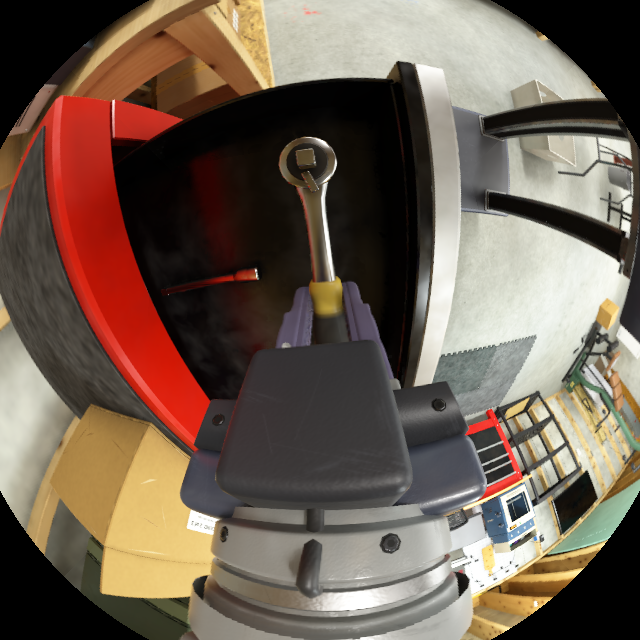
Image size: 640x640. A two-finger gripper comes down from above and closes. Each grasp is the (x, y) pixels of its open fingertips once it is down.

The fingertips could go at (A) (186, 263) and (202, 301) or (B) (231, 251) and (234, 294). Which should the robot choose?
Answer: B

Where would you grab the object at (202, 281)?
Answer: [[223, 260], [233, 291]]

